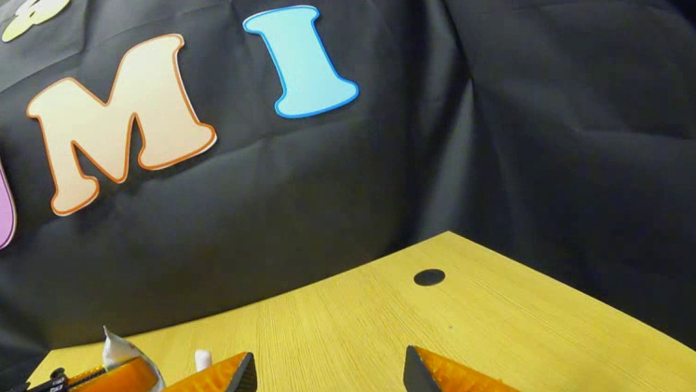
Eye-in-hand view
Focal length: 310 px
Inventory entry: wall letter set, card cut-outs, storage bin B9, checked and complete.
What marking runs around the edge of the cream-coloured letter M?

An orange-brown outline runs around its edge.

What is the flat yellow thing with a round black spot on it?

A table or desk top

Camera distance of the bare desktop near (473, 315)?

Roughly 12.3 inches

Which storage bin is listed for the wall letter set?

The wall letter set is listed in storage bin B9.

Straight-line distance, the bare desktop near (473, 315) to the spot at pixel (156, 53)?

Roughly 28.0 inches

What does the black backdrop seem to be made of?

It seems to be made of fabric.

